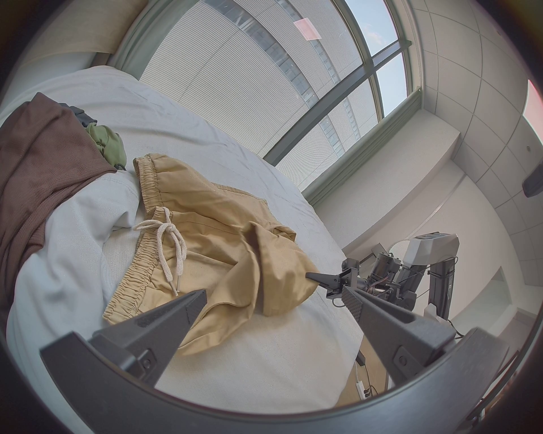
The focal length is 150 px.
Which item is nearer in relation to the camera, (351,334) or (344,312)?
(351,334)

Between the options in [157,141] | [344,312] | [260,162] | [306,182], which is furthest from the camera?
[306,182]

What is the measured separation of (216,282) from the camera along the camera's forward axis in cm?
21.5

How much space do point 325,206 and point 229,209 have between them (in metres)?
2.131

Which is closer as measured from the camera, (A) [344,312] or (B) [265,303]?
(B) [265,303]

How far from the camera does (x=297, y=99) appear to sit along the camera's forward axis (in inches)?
45.66

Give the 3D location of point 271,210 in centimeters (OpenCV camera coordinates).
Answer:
(0.5, -2.9, 59.5)

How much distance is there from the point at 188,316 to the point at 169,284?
12.1 centimetres

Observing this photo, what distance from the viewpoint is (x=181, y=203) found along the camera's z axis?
221mm

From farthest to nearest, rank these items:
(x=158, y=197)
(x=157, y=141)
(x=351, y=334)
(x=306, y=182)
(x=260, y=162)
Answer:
(x=306, y=182) > (x=260, y=162) > (x=351, y=334) > (x=157, y=141) > (x=158, y=197)

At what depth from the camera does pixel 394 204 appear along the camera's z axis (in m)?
1.649

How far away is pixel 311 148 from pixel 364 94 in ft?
3.255

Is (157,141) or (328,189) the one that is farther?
(328,189)

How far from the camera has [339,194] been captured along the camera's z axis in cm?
209.5

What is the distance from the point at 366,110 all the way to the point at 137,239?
235.7cm

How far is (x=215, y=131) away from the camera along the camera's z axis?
2.640 ft

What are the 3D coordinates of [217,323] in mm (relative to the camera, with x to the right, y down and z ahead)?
(-66, 132, 152)

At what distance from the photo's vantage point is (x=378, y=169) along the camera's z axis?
1815 millimetres

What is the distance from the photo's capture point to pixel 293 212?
81.4cm

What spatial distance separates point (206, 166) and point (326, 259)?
65.0 centimetres

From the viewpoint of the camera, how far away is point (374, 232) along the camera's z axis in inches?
90.68

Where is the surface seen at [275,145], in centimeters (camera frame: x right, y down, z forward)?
(5.2, -76.5, 145.8)
